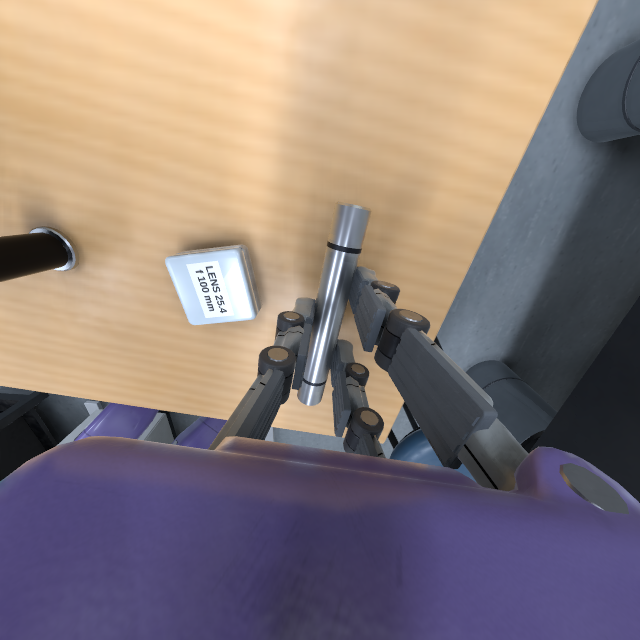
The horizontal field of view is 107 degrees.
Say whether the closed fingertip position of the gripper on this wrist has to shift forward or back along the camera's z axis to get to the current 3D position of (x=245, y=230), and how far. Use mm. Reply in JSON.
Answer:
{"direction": "forward", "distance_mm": 22}

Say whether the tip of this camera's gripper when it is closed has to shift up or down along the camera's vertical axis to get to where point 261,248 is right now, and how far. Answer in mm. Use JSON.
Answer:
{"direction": "up", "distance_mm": 58}

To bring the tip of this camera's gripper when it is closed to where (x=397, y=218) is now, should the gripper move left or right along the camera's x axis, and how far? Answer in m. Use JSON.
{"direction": "right", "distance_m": 0.049}

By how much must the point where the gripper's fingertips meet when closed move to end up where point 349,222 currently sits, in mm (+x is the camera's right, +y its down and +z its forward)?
(11, -55, -25)

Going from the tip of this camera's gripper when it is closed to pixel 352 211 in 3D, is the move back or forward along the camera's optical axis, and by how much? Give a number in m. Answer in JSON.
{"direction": "back", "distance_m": 0.028}

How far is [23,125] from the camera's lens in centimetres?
14.4

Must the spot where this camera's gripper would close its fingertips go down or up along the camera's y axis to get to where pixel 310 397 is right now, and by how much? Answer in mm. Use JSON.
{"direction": "down", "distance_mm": 52}

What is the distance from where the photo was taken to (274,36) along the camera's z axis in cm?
12.5

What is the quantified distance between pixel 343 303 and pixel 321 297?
0.046 feet

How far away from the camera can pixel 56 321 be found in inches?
8.08

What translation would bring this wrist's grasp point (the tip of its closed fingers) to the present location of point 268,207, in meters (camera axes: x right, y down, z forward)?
(-0.040, -0.082, 0.015)

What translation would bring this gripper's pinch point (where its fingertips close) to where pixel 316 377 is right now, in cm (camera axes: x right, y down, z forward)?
(-0.7, 3.5, 2.0)

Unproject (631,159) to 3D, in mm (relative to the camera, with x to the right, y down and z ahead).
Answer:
(1126, -580, 858)

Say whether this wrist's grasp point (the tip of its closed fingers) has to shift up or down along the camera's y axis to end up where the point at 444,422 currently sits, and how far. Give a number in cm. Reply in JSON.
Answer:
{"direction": "down", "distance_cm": 2.0}

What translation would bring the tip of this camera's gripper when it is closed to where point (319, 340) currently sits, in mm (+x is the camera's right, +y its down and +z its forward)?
(-5, 8, 7)

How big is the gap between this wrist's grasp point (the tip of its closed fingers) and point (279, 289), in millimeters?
63

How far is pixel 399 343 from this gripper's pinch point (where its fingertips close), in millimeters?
67

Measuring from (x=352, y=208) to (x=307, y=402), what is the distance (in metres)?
0.134

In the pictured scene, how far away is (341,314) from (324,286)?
0.070ft

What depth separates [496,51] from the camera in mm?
126
